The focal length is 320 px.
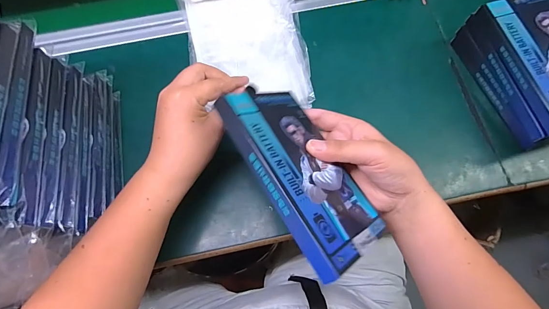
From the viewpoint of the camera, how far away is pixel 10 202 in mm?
245

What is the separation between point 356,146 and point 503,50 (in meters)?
0.226

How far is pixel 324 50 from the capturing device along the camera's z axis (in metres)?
0.430

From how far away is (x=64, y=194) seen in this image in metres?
0.291

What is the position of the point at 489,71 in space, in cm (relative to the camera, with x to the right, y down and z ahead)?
(25.9, -10.0, 38.1)

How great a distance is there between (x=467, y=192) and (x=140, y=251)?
35.2cm

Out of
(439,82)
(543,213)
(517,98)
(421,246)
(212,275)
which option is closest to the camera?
(421,246)

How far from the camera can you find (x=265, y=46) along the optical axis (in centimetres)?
42.2

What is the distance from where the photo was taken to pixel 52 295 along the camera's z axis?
252 mm

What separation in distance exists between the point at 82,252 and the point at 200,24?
31.3 centimetres

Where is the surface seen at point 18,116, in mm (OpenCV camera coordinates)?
(-213, -32, 267)

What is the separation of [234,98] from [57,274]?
0.667 ft

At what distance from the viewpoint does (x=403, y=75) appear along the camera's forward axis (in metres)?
0.414

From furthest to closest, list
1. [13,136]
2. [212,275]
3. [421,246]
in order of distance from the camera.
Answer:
[212,275], [421,246], [13,136]

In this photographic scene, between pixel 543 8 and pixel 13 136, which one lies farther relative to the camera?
pixel 543 8

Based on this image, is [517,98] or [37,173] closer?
[37,173]

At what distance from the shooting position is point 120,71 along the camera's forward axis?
43.3 cm

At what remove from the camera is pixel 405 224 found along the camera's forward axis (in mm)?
301

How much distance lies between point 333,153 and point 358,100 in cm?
14.9

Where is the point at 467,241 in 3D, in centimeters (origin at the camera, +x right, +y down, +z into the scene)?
(17.6, 7.9, 29.0)

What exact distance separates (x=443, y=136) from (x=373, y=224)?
0.186m

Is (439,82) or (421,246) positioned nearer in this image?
(421,246)

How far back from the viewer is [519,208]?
3.758ft
